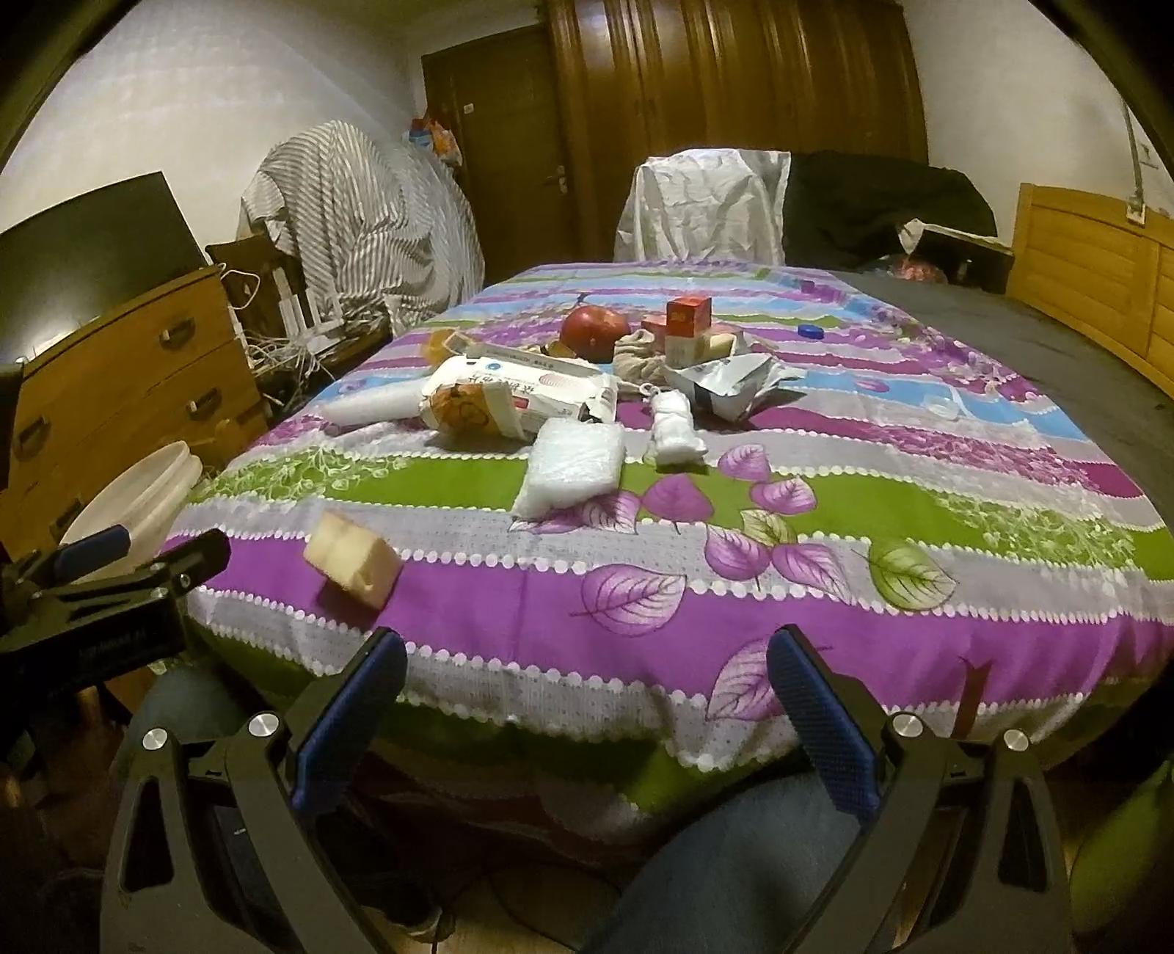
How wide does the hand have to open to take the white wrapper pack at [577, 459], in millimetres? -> 50 mm wide.
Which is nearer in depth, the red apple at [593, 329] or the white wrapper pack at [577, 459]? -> The white wrapper pack is nearer the lens.
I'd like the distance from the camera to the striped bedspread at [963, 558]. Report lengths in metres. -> Depth: 0.183 m.
